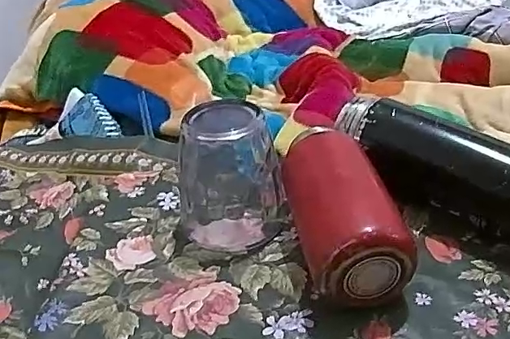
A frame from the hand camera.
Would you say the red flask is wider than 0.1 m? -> No
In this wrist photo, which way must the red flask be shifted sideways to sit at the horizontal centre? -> left
